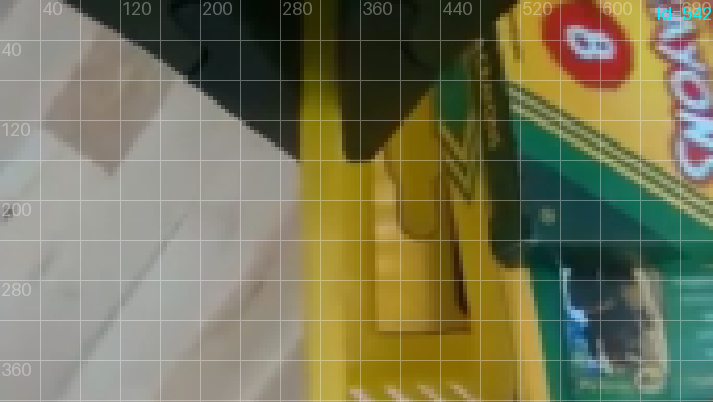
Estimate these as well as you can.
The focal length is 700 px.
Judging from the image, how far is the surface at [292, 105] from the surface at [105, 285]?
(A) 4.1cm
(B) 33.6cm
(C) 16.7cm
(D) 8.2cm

(B) 33.6cm

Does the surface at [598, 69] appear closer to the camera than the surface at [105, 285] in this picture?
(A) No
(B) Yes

(B) Yes

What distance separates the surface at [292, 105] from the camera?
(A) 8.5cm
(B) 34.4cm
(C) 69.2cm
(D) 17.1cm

(A) 8.5cm

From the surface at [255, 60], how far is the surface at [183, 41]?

0.8cm.

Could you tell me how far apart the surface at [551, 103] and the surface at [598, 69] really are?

1.1cm.

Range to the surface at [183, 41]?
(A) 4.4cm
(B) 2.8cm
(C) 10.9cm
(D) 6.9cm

(D) 6.9cm

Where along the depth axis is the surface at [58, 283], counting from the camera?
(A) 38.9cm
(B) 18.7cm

(A) 38.9cm

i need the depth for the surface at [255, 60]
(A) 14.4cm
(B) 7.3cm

(B) 7.3cm

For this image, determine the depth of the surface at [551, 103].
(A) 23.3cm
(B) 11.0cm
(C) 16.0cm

(B) 11.0cm

